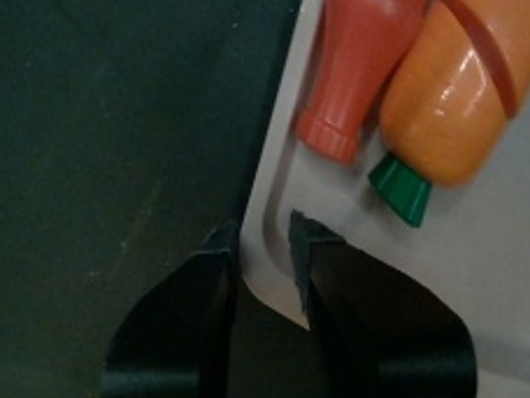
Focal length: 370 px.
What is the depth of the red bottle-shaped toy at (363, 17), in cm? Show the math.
Real size ≈ 2.8 cm
Endpoints: (326, 4), (414, 35)
Size in pixels = √((414 - 326)² + (35 - 4)²) = 93 px
Distance from the camera = focal length · real size / size in pixels = 370 · 2.8 / 93 = 11.1 cm
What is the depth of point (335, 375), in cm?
10.5
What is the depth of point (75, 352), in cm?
16.0
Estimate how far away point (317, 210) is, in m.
0.141
